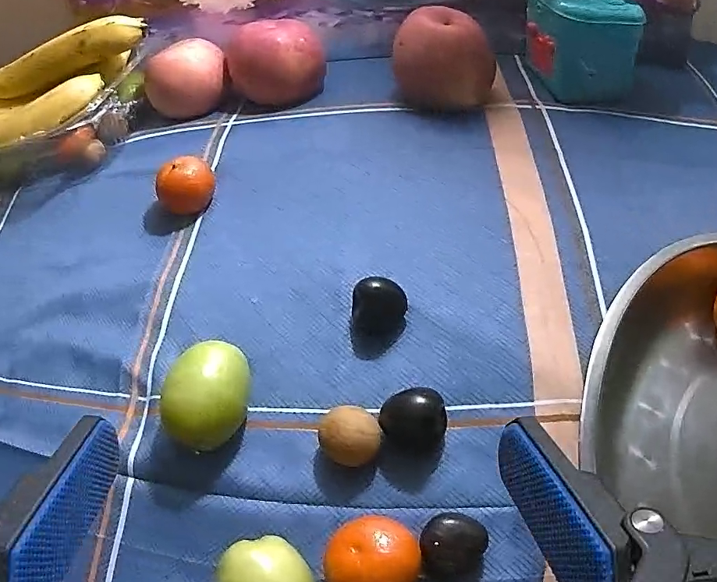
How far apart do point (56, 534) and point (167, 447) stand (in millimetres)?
147

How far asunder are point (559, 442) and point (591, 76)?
0.879ft

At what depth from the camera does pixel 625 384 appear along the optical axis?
19.8cm

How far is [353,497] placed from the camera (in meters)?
0.191

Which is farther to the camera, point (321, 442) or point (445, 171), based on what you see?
point (445, 171)

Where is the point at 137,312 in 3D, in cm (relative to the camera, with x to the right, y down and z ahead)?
(-12.8, 1.3, 25.7)

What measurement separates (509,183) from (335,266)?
4.72 inches

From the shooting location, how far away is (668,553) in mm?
60

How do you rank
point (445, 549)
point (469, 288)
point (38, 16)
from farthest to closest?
1. point (38, 16)
2. point (469, 288)
3. point (445, 549)

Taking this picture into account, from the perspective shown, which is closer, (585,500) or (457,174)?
(585,500)

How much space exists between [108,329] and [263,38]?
0.778 ft

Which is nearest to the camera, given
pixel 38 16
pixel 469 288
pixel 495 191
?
pixel 469 288

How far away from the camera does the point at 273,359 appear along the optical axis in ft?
0.762

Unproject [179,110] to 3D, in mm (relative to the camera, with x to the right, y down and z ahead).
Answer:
(-143, -148, 349)

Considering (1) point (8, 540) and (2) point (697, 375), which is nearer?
(1) point (8, 540)

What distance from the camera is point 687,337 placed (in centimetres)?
21.3

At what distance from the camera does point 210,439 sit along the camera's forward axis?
7.60 inches

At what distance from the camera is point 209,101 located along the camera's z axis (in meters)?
0.351

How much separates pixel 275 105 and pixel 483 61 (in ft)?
0.539

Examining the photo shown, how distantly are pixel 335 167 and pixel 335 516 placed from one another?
21.2 centimetres

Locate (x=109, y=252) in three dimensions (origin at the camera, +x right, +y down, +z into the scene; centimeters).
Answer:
(-16.6, -2.6, 28.8)

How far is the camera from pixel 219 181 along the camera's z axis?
0.311 meters

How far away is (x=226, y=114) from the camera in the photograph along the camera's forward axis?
0.360m
